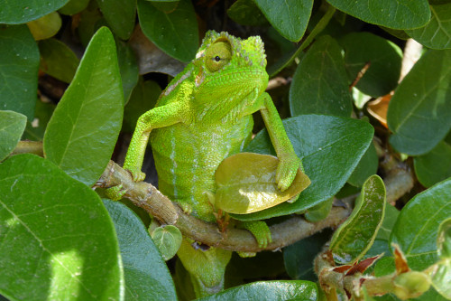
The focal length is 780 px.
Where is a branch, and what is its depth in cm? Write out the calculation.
Pixel: (211, 230)
Edges: (96, 184), (335, 226)
Size in the image = sqrt((335 - 96)**2 + (226 - 184)**2) = 243 px
Actual size ~ 8.4 cm
Distance = focal length * actual size / size in the image = 780 * 8.4 / 243 = 27.0 cm
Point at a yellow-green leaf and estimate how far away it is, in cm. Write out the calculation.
Pixel: (253, 183)
Edges: (217, 184), (309, 182)
Size in the image = sqrt((309 - 217)**2 + (184 - 182)**2) = 92 px
Actual size ~ 3.0 cm
Distance = focal length * actual size / size in the image = 780 * 3.0 / 92 = 25.4 cm
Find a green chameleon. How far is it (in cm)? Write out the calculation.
Pixel: (210, 137)
Edges: (196, 293), (226, 32)
Size in the image = sqrt((226 - 196)**2 + (293 - 32)**2) = 263 px
Actual size ~ 9.2 cm
Distance = focal length * actual size / size in the image = 780 * 9.2 / 263 = 27.3 cm
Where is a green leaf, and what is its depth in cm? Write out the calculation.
Pixel: (88, 114)
Edges: (74, 177), (106, 29)
Size in the image = sqrt((106 - 74)**2 + (177 - 29)**2) = 151 px
Actual size ~ 4.3 cm
Distance = focal length * actual size / size in the image = 780 * 4.3 / 151 = 22.2 cm
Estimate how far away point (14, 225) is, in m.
0.211
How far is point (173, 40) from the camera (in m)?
0.299
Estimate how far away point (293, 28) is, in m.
0.260
